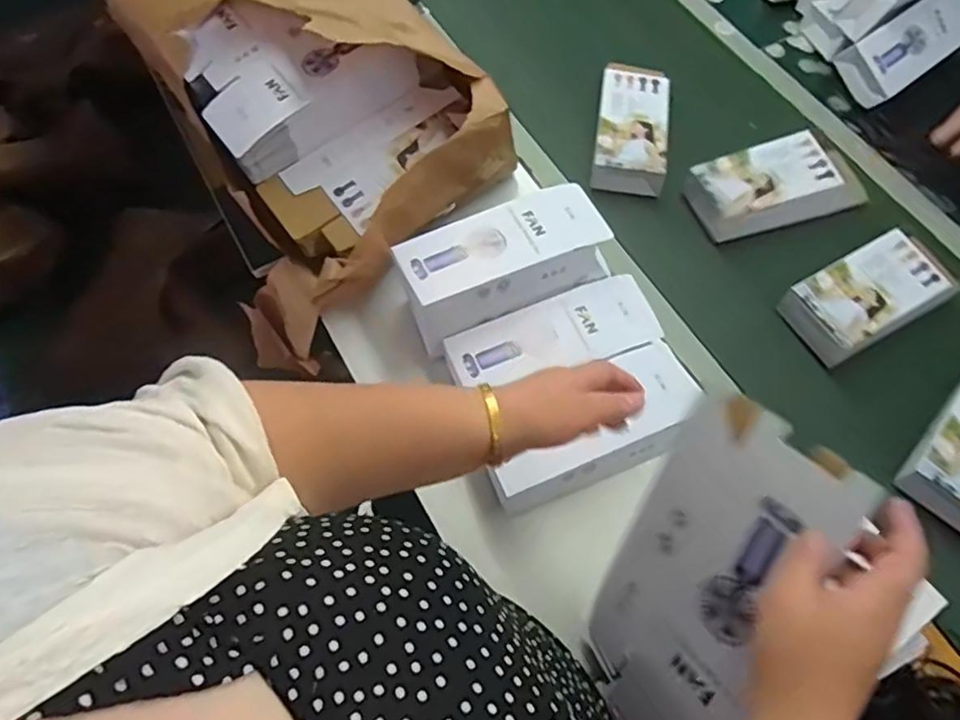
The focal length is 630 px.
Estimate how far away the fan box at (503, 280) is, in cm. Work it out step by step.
Edges: (410, 304), (606, 221)
Real size ≈ 25.8 cm
Size in the image = sqrt((606 - 410)^2 + (304 - 221)^2) = 213 px
Depth = focal length * real size / size in the image = 630 * 25.8 / 213 = 76.3 cm
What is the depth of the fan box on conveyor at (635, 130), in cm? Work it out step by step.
Edges: (641, 67), (626, 194)
Real size ≈ 18.7 cm
Size in the image = sqrt((641 - 626)^2 + (194 - 67)^2) = 128 px
Depth = focal length * real size / size in the image = 630 * 18.7 / 128 = 92.0 cm
